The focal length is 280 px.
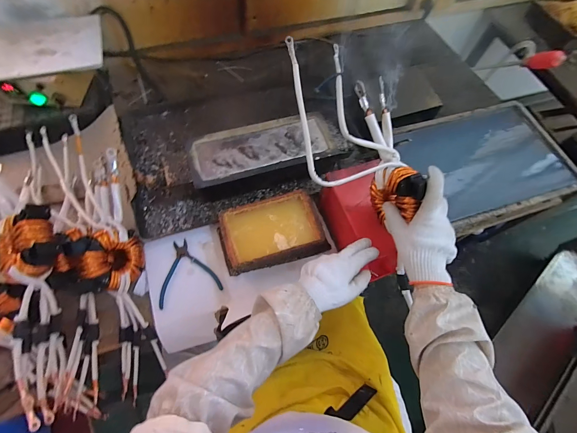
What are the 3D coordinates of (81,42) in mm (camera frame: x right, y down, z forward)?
(-519, -436, 705)

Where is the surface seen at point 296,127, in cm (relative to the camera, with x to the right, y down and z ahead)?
(2.0, -21.6, 68.4)

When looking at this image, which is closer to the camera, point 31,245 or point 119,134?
point 31,245

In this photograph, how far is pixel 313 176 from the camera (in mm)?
428

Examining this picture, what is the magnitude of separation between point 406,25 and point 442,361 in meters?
1.137

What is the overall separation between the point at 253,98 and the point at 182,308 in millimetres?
604

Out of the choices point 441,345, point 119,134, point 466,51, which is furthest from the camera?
point 466,51

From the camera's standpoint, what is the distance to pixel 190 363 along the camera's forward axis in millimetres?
371

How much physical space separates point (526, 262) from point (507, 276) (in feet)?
0.382

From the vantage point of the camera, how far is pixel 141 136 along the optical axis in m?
0.750

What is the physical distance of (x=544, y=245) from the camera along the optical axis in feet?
5.013

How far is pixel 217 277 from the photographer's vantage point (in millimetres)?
598

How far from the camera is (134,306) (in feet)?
1.874

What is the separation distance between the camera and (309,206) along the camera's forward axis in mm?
617

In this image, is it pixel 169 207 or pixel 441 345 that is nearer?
pixel 441 345

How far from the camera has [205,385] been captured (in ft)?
1.090

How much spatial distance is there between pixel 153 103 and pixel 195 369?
74.2 cm

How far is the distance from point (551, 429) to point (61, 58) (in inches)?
60.76

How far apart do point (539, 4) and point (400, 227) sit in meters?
1.305

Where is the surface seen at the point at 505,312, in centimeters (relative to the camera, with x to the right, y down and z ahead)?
(103.1, 45.8, 133.7)

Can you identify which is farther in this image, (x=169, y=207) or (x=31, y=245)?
(x=169, y=207)

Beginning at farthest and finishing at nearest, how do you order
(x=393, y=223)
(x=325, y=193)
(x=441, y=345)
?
(x=325, y=193) > (x=393, y=223) > (x=441, y=345)

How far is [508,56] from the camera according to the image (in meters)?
1.111
